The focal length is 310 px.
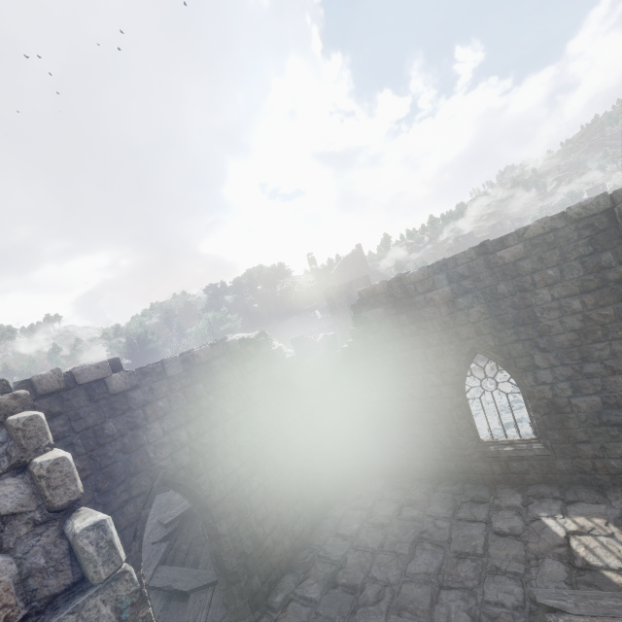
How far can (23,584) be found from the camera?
2027mm

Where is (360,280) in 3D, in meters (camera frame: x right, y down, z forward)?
(6.02, -3.75, 38.12)

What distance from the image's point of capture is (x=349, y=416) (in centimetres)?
1187

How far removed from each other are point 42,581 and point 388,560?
27.2 feet

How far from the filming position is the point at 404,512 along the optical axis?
934 centimetres

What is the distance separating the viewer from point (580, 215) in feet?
23.5

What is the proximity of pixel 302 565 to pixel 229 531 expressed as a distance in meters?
2.53

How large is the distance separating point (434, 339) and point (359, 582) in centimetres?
661

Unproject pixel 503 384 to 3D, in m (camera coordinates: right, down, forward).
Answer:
(16.78, 6.38, 27.05)

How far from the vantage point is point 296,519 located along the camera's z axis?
9352mm

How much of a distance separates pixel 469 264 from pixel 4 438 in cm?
957

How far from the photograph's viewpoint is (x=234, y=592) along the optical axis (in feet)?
24.2

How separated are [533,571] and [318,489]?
5885 millimetres

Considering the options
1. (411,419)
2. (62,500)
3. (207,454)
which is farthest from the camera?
(411,419)

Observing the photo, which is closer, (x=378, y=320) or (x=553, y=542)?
(x=553, y=542)

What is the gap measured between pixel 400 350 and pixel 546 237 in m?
4.95

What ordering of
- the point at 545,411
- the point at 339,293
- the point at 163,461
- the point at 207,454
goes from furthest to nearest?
the point at 339,293 → the point at 545,411 → the point at 207,454 → the point at 163,461

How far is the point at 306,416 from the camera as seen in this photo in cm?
1081

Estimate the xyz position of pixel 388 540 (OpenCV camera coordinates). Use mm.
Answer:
(2114, 6288, 8508)

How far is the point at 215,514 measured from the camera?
750 cm

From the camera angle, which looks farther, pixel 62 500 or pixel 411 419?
pixel 411 419

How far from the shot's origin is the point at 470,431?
9.56 metres

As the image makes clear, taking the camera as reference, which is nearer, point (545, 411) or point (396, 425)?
point (545, 411)
